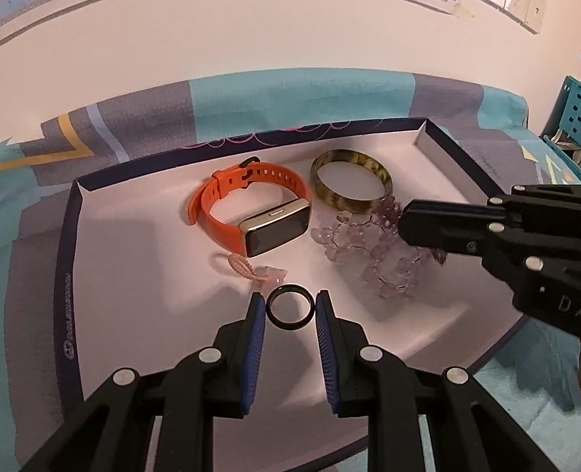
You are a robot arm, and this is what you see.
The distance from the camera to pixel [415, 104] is 30.6 cm.
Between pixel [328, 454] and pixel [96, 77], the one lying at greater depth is pixel [96, 77].
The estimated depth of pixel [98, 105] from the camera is 18.5 cm.
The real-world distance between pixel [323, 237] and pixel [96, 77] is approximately 22.8 cm.
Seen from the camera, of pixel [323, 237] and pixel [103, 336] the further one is pixel [323, 237].
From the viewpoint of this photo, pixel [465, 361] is 13.0 cm away.
